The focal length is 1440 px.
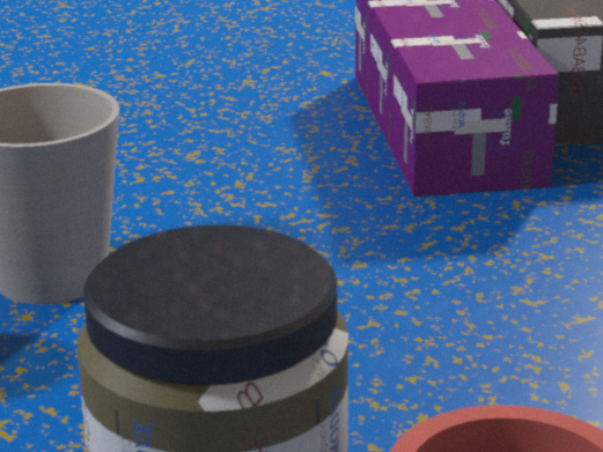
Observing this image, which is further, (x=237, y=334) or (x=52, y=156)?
(x=52, y=156)

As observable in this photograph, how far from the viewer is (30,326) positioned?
66.5 cm

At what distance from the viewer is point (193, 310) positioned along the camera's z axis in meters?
0.41

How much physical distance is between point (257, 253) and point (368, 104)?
475 millimetres

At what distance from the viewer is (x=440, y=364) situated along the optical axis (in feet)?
2.08

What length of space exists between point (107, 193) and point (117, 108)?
41 millimetres

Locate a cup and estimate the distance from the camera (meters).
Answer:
[41,185], 0.647 meters

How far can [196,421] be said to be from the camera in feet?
1.33

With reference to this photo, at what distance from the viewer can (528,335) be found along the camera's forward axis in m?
0.66

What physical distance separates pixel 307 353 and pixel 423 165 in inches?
14.83

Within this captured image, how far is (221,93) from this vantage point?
931 mm

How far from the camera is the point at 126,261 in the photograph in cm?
44.1

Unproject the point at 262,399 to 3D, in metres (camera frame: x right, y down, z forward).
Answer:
(-0.011, 0.049, 0.406)

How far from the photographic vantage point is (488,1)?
878 millimetres

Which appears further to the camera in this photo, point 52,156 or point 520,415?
point 52,156

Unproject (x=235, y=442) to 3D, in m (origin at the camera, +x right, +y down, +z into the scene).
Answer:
(-0.019, 0.062, 0.408)

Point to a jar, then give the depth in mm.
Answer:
(214, 376), 401 mm

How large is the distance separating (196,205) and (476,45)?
0.591ft

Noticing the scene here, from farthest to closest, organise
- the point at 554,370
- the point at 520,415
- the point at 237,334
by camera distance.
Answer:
the point at 554,370
the point at 520,415
the point at 237,334
